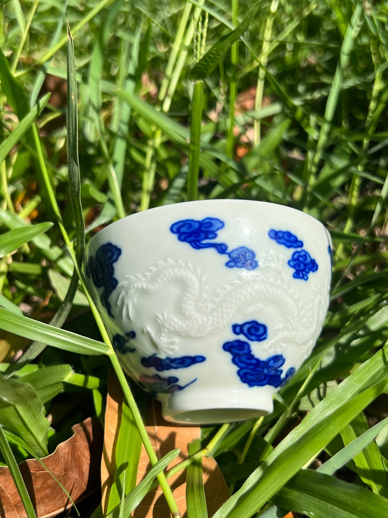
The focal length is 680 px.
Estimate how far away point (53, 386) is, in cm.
22.2
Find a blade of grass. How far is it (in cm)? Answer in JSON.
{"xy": [195, 142], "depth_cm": 24.5}
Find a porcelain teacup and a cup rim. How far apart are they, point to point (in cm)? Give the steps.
Porcelain teacup: at (211, 301), depth ≈ 20.2 cm
Cup rim: at (195, 202), depth ≈ 20.2 cm
Offset in the image plane ≈ 3.0 cm
Depth offset = 20.2 - 20.2 = 0.0 cm
Straight-line distance = √(offset in the image plane² + depth offset²) = √(3.0² + 0.0²) = 3.0 cm
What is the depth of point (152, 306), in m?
0.206
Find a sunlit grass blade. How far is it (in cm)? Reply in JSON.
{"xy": [74, 149], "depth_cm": 20.3}
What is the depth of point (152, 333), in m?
0.208
